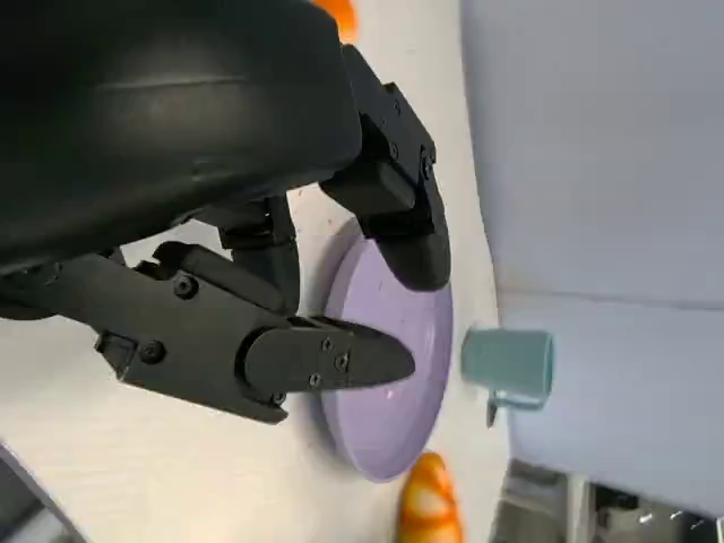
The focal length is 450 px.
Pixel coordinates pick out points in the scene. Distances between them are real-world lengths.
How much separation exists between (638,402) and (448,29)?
0.57 meters

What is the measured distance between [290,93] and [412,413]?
1.180 ft

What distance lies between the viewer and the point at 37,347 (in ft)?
0.47

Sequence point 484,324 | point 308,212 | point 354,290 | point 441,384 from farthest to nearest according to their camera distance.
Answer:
point 484,324 > point 441,384 > point 354,290 > point 308,212

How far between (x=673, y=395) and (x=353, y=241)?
0.55 m

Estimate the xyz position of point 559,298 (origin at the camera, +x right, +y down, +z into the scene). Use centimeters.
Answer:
(26.9, 3.5, 62.6)

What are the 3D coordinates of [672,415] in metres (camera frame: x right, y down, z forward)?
(0.429, 0.202, 0.621)

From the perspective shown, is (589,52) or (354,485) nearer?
(354,485)

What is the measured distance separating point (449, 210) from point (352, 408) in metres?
0.26

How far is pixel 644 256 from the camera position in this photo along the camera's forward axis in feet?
1.75

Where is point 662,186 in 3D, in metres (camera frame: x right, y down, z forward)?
(0.323, -0.096, 0.485)

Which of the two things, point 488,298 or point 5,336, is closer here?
point 5,336

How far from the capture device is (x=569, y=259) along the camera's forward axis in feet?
1.93

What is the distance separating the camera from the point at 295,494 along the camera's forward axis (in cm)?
26.7

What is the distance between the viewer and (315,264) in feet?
0.91

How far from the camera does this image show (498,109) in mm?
536

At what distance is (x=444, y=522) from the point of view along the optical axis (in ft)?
1.27

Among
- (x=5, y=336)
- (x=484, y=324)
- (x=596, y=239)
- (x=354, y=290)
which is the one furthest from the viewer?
(x=484, y=324)

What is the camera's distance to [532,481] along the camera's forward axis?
151.7 centimetres

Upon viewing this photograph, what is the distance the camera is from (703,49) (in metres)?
0.41

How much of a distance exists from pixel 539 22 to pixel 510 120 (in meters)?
0.11

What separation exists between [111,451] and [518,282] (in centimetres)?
58.0

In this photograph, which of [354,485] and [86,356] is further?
[354,485]
